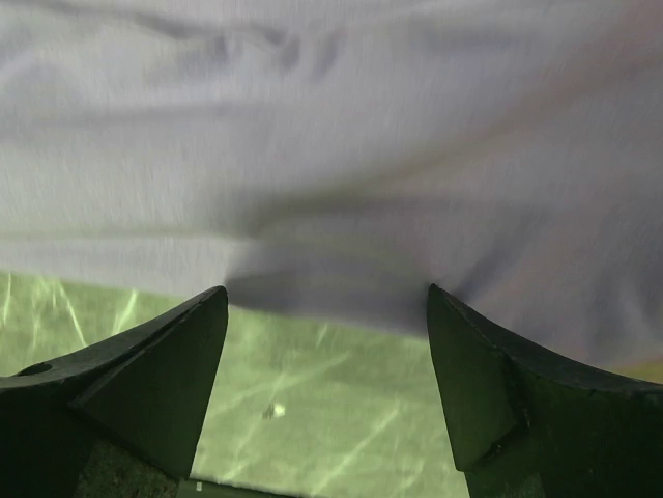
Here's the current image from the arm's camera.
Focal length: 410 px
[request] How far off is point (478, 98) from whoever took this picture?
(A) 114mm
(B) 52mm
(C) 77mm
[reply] A
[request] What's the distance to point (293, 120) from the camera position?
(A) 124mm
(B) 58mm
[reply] A
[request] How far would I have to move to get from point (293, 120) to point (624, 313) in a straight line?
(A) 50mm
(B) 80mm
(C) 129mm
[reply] C
